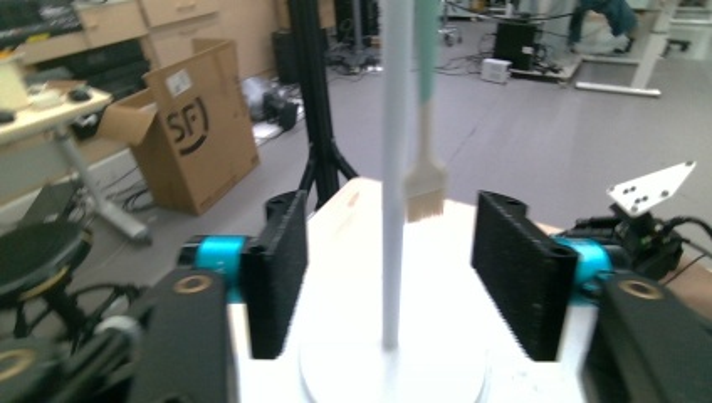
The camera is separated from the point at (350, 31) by 11 feet.
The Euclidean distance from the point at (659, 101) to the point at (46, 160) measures 11 feet.
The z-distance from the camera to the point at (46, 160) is 5 feet.
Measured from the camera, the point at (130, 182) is 7 feet away.
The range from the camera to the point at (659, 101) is 8 feet.
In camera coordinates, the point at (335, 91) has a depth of 9 feet.
